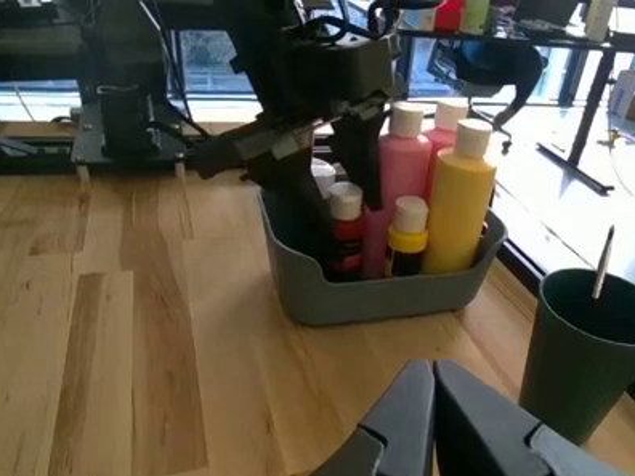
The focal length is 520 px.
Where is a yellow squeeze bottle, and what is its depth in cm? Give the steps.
Location: (461, 196)
Edge pixels: (447, 270), (474, 121)
Apparent size = sqrt((474 - 447)^2 + (270 - 121)^2) = 151 px
Real size ≈ 12.6 cm
Depth = focal length * real size / apparent size = 520 * 12.6 / 151 = 43.4 cm
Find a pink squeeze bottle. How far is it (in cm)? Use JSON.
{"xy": [406, 181], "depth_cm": 43.2}
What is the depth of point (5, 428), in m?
0.320
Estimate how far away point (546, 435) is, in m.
0.072
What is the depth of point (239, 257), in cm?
51.1
